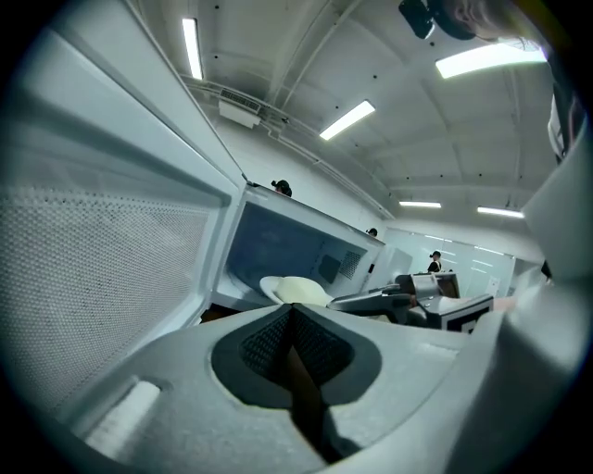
I need to know if the spot at [361, 250] is closer than 0.22 meters to the camera. Format: JSON
=> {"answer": false}
For the spot at [405, 210] and the spot at [292, 134], how much farther from the camera is the first (m)? Format: JSON
=> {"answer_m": 1.47}
How far are the spot at [361, 250] and the spot at [292, 134] from each other (m)? Format: JSON
=> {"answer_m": 3.65}
how far behind the spot at [203, 145], depth-wise, is the spot at [266, 167] (m)? Format: JSON
=> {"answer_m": 3.12}
I'd like the distance from the camera to the spot at [312, 187]. [m] Format: JSON
=> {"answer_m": 3.69}
Could you work out the distance between the spot at [346, 143] and the spot at [312, 187] (m)? Format: JSON
=> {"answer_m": 1.58}
What's the distance from my viewpoint to the spot at [346, 143] (m)? Format: JSON
=> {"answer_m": 3.28}
